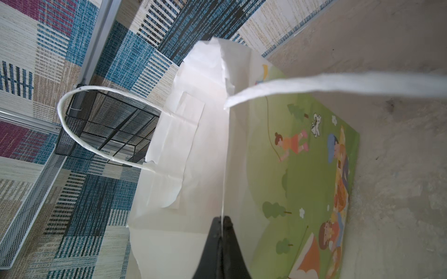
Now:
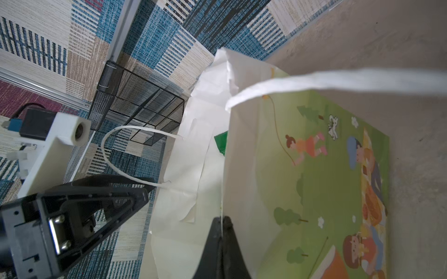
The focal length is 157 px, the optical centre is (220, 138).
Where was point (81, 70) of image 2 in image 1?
[50, 93]
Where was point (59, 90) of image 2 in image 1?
[25, 114]
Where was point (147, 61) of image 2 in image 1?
[123, 82]
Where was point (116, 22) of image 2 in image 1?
[86, 46]
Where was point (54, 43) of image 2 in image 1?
[17, 67]
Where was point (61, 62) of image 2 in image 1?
[27, 86]
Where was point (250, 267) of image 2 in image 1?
moved
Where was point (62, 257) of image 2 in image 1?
moved
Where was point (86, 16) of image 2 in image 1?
[53, 40]
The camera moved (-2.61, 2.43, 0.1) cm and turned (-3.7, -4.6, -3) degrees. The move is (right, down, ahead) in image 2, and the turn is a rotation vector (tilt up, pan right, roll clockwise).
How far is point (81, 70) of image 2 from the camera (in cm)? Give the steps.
In image 1: (50, 93)
Lens distortion: small, but non-square pixels can throw off triangulation
Depth ≈ 63.1 cm
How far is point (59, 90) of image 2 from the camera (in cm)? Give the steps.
In image 1: (25, 114)
Lens distortion: small
With the camera's turn undone = (25, 114) rotated by (3.7, 4.6, 3) degrees = (54, 97)
Parallax in y = 97 - 90 = 7 px, too small to triangulate
Depth ≈ 72.7 cm
